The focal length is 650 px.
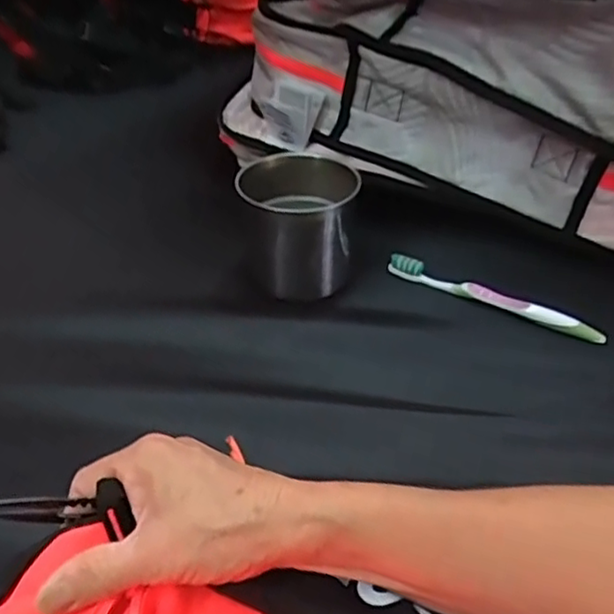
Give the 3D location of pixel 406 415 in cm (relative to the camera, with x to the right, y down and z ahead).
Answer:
(6.9, 7.5, 45.2)

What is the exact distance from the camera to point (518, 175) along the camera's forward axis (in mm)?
595

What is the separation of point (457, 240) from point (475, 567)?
373 mm

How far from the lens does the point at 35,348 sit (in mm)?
502

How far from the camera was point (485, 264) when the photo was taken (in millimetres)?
608

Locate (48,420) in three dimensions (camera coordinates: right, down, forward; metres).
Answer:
(-0.179, 0.079, 0.453)

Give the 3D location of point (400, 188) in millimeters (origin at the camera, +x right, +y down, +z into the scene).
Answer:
(91, -116, 636)

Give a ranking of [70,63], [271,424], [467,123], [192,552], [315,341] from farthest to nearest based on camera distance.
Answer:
[70,63] → [467,123] → [315,341] → [271,424] → [192,552]

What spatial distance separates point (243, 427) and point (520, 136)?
0.352 metres

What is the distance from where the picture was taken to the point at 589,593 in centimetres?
29.1

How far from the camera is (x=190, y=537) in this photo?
29.3 centimetres

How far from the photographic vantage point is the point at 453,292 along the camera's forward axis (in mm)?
566

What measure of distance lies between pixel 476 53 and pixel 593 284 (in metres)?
0.223

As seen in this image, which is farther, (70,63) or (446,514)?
(70,63)

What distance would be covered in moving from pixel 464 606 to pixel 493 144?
418 millimetres

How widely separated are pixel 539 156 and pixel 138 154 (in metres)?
0.446

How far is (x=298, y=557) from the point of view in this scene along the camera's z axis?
11.86 inches

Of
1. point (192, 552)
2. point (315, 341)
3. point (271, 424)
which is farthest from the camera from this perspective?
point (315, 341)

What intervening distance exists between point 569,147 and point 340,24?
248 mm

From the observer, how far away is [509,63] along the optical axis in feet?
1.755

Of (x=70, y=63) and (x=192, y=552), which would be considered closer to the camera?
(x=192, y=552)

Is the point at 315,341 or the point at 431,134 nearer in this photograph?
the point at 315,341

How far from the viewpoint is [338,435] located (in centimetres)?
44.8
